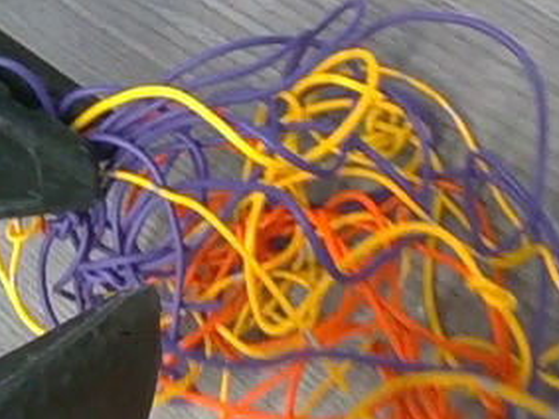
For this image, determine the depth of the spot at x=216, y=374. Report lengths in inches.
8.6 in.
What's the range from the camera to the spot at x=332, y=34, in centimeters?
21.5 cm.
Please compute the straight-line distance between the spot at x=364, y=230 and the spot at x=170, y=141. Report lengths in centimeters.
4.7 cm.
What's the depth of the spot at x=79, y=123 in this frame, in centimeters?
18.3 cm.
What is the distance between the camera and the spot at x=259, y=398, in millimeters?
213 mm.
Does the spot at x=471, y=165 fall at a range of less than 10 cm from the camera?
No.
